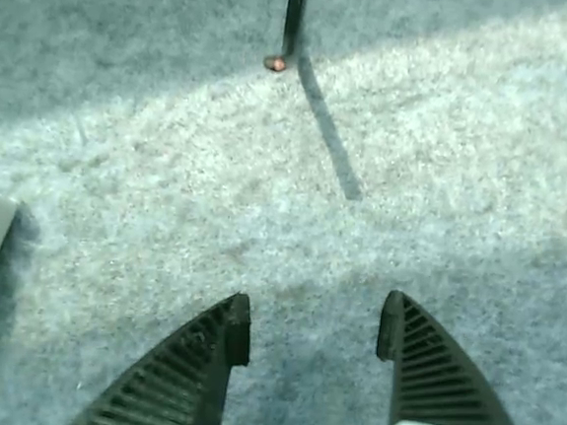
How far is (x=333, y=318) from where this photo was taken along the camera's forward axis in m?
0.133

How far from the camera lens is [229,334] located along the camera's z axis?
107mm

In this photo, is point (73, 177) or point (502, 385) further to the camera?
point (73, 177)

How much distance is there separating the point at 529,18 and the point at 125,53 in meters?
0.142

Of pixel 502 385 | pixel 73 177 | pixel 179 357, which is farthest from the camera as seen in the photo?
pixel 73 177

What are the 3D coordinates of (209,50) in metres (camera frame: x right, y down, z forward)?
(-0.026, -0.057, 0.159)

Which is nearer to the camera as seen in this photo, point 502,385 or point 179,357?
point 179,357

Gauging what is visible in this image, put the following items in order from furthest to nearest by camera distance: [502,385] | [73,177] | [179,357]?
[73,177] > [502,385] > [179,357]

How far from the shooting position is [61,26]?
0.166m

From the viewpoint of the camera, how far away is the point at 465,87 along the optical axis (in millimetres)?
150

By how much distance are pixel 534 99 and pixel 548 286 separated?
0.061 meters

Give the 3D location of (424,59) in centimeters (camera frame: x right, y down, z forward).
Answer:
(4.8, -5.2, 15.3)

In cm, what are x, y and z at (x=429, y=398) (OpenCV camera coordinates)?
(2.8, 3.6, 8.5)

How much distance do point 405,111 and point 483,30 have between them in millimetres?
41

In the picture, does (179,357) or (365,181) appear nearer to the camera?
(179,357)

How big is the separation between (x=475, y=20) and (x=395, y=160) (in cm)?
6.0

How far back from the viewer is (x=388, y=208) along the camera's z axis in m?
0.140

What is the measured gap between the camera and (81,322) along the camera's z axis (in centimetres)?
13.7

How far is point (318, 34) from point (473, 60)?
54 mm

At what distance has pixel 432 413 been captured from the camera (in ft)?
0.266

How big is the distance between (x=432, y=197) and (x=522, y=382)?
0.059 meters

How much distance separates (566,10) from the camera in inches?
6.11

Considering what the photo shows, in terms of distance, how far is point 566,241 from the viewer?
0.439 feet
